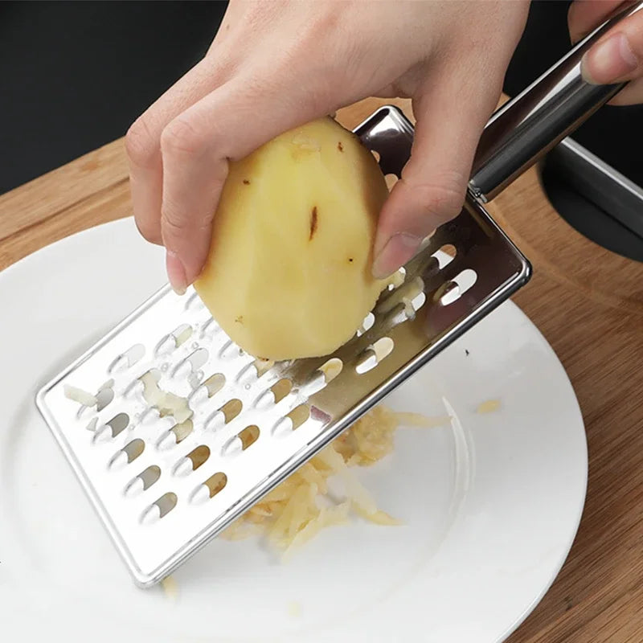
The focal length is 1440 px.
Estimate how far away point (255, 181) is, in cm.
45.6
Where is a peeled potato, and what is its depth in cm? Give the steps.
Location: (296, 243)
Endpoints: (267, 358), (329, 120)
Size in pixels = √((329 - 267)² + (358 - 120)²) = 246 px
Physical size ≈ 8.0 cm
Distance = focal length × physical size / size in pixels = 1440 × 8.0 / 246 = 46.8 cm
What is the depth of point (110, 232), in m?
0.604
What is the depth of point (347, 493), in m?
0.530
